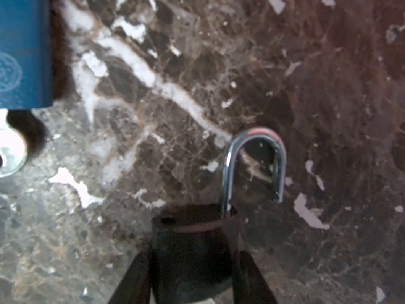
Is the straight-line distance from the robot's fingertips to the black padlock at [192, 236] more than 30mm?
No
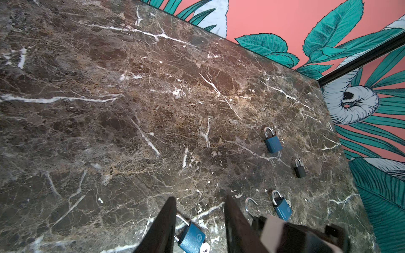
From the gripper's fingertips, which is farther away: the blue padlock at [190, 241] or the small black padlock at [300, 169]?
small black padlock
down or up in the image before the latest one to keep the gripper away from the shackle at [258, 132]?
down
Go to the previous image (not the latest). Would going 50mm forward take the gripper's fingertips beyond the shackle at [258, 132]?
Yes
